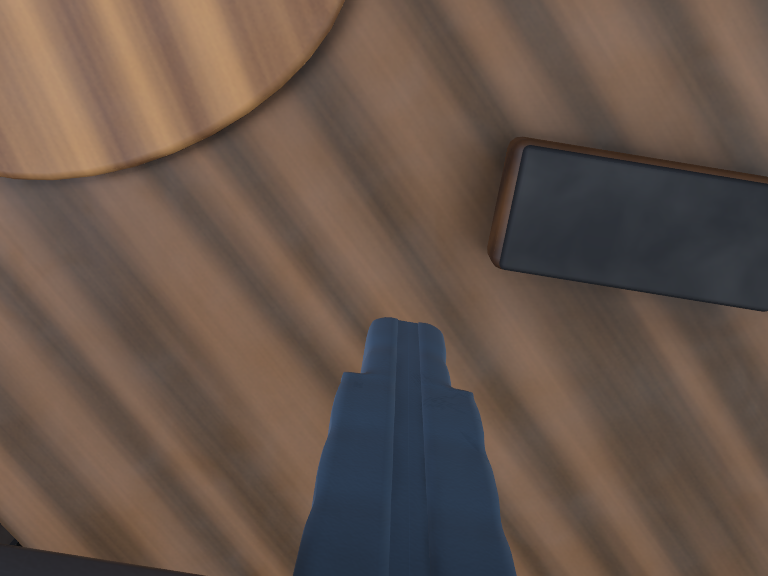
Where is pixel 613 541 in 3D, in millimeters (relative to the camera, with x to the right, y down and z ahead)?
(127, 140, 385)

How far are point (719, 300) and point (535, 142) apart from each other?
0.109 meters

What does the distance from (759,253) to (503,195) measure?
114 millimetres

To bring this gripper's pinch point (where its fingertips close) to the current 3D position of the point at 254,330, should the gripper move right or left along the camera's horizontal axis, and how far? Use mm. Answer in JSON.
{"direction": "left", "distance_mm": 72}

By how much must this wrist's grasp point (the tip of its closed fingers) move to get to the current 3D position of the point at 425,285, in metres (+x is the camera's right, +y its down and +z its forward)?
(0.016, -0.022, 0.141)

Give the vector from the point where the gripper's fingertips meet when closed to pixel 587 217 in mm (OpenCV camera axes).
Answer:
(83, -52, 95)

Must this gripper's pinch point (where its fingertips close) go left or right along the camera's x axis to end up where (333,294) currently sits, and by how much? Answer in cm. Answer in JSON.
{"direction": "left", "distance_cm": 3.1}

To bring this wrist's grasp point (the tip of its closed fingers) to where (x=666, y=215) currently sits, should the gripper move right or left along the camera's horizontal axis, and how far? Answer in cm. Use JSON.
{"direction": "right", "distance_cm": 11.7}

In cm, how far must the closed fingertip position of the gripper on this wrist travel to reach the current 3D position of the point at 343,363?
15.7

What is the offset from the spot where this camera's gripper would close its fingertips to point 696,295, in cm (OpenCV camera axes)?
(13.4, -1.8, 10.3)

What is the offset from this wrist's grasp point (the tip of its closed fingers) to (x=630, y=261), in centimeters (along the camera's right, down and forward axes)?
(10.4, -3.3, 10.0)

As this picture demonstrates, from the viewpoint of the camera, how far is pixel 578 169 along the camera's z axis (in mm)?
297

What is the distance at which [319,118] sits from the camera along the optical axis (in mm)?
328

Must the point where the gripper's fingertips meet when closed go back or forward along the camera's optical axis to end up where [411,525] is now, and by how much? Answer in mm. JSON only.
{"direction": "back", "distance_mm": 99}

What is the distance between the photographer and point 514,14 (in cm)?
31.2

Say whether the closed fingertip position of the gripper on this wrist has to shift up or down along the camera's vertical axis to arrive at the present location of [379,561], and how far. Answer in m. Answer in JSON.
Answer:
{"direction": "down", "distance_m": 0.017}

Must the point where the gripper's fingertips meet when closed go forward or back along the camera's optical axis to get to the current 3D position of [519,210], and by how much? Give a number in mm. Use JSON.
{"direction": "forward", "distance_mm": 95}

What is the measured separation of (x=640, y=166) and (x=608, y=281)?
52mm

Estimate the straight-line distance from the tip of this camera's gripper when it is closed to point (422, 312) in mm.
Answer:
146

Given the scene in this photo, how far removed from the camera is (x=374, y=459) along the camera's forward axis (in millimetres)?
123
